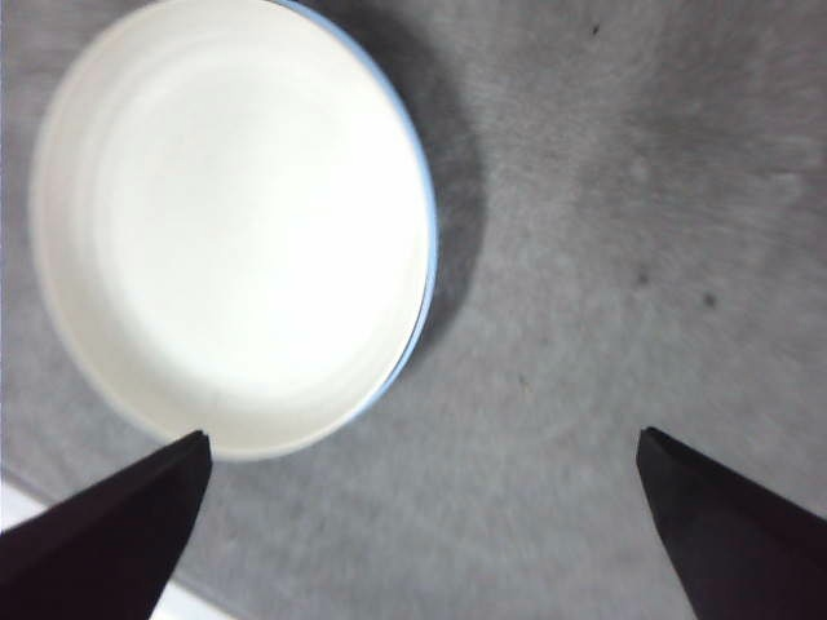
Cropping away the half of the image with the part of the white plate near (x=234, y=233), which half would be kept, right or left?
right

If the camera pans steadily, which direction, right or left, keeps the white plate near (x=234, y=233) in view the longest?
left

